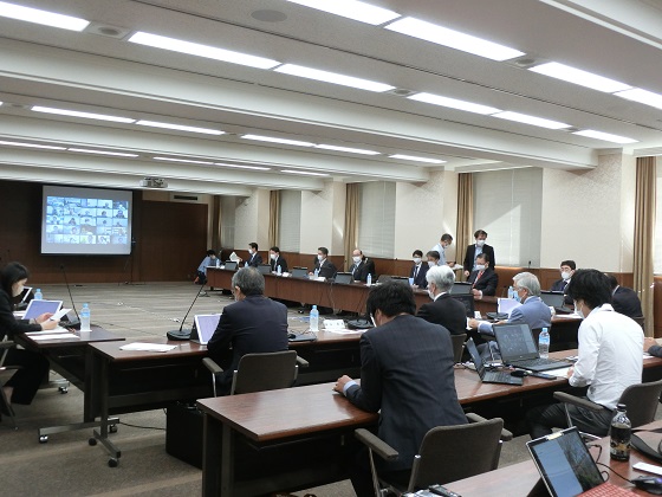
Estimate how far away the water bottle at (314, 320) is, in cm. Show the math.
Opposite edges: (314, 305), (313, 332)
Actual span ≈ 21.7 cm
Apparent span = √((314 - 313)² + (332 - 305)²) = 27 px
Focal length ≈ 650 px
Depth = focal length · actual span / apparent span = 650 · 21.7 / 27 = 522.4 cm
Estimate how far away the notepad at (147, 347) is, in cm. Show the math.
Opposite edges: (121, 346), (174, 348)
Actual span ≈ 34.0 cm
Apparent span = √((174 - 121)² + (348 - 346)²) = 53 px
Depth = focal length · actual span / apparent span = 650 · 34.0 / 53 = 417.0 cm
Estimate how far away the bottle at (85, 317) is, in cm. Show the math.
Opposite edges: (84, 302), (84, 332)
Actual span ≈ 21.6 cm
Apparent span = 332 - 302 = 30 px
Depth = focal length · actual span / apparent span = 650 · 21.6 / 30 = 468.0 cm
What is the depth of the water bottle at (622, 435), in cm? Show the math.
Opposite edges: (620, 403), (620, 461)
Actual span ≈ 21.0 cm
Apparent span = 461 - 403 = 58 px
Depth = focal length · actual span / apparent span = 650 · 21.0 / 58 = 235.3 cm
